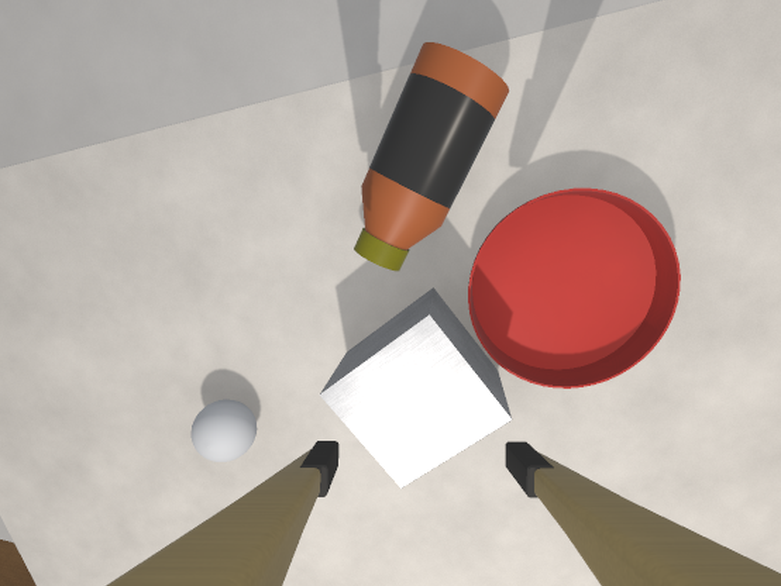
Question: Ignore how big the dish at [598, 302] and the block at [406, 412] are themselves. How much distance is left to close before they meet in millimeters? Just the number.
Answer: 5

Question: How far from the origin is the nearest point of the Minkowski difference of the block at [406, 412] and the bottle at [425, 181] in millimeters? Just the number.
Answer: 24

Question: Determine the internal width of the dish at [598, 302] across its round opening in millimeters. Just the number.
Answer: 115

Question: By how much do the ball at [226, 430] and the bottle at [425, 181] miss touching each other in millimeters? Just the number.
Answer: 140

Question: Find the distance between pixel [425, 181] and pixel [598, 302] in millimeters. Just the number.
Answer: 136

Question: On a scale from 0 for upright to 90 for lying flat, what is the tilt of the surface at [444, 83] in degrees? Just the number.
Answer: 80

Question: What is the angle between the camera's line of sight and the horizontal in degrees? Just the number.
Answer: 76

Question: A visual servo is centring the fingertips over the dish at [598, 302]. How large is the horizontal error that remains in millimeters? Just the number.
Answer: 87

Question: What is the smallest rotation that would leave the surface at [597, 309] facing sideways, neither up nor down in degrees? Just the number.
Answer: 90

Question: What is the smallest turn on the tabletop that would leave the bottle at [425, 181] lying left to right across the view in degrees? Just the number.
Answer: 64

